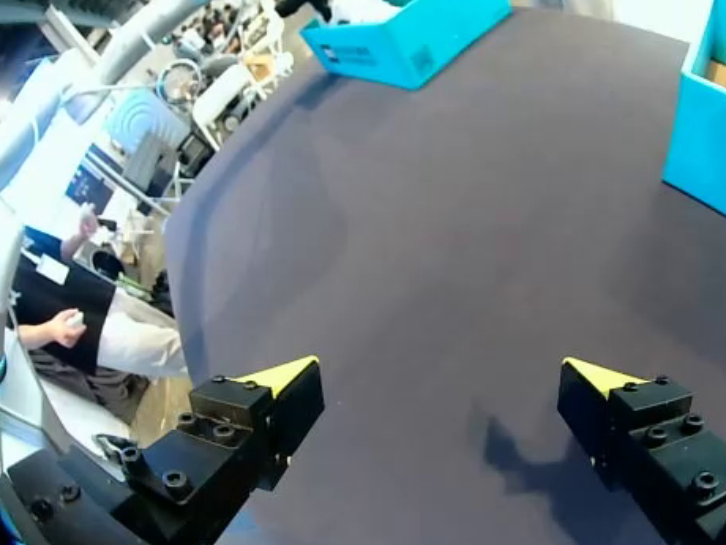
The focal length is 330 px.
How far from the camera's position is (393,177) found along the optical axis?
43.5cm

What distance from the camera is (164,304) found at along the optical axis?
2191 mm

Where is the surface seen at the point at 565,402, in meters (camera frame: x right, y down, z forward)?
(0.069, 0.049, 0.096)

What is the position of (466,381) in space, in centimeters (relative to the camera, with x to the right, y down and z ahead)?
(9.0, 10.1, 28.2)

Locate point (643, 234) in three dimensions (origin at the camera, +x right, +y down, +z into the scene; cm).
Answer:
(25.9, -3.1, 22.8)

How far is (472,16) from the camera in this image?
0.444 metres

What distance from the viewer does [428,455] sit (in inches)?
10.76

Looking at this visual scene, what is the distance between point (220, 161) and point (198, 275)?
15.01 inches

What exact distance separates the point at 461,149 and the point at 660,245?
0.883 ft

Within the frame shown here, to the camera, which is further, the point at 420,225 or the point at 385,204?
the point at 385,204

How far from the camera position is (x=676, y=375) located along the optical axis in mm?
172

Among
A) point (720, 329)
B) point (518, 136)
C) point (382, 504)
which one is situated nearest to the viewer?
point (720, 329)

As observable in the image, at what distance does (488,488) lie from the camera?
231mm

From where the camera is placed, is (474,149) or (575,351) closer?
(575,351)

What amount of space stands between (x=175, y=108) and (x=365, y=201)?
127.89 inches

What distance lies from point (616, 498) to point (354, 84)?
77.6 cm

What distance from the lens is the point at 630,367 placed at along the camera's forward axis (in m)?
0.201

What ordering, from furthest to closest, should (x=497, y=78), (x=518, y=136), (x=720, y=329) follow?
(x=497, y=78)
(x=518, y=136)
(x=720, y=329)

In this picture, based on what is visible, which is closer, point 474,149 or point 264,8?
point 474,149

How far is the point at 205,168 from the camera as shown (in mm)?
911

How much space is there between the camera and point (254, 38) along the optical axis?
230.5 centimetres

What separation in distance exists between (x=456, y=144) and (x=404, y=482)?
40.2cm

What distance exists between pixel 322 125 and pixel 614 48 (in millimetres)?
548
